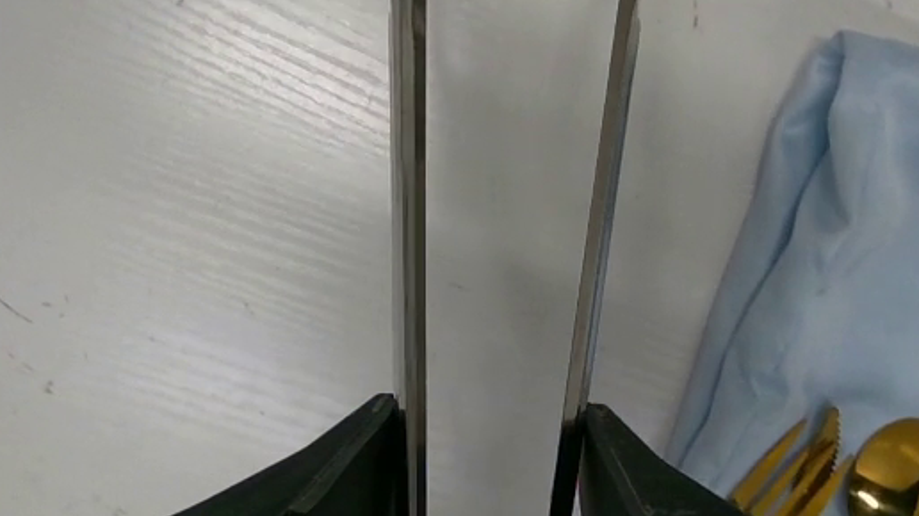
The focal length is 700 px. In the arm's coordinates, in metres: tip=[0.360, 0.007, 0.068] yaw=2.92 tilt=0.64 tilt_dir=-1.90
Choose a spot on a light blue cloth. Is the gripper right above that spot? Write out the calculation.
Light blue cloth: pixel (903, 282)
Going straight down, the gripper lands at: (479, 345)
Offset right in the image ≈ 0.121 m
Offset up in the image ≈ 0.019 m
Image right, in the arm's axes = (cos(yaw), sin(yaw)) = (cos(2.92), sin(2.92)) = (-0.976, 0.220)
Image up, in the arm's axes = (-sin(yaw), cos(yaw)) = (-0.220, -0.976)
Move = offset right × image right + offset up × image up = 0.121 × (-0.976, 0.220) + 0.019 × (-0.220, -0.976) = (-0.122, 0.008) m
Goal = tip + move = (0.360, 0.007) + (-0.122, 0.008) = (0.238, 0.015) m
Distance to move = √((-0.122)² + 0.008²) = 0.122 m
Lined up (within 0.02 m)? 0.122 ≥ 0.02, so no
